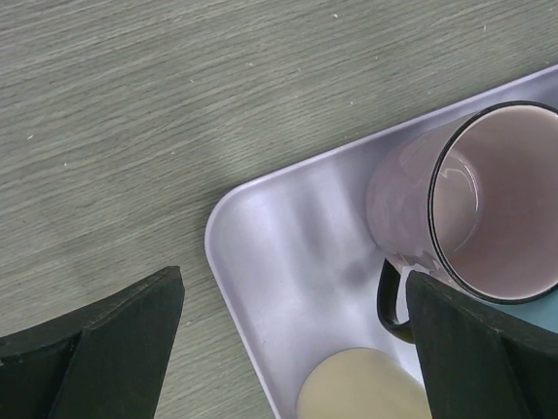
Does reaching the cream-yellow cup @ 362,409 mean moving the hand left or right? Easy: right.
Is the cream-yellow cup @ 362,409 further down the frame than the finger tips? Yes.
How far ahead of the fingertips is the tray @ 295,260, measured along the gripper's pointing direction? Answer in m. Close to 0.055 meters.
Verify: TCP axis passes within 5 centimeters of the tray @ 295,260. No.
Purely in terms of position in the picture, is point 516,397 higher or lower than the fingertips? In the picture, point 516,397 appears lower than the fingertips.
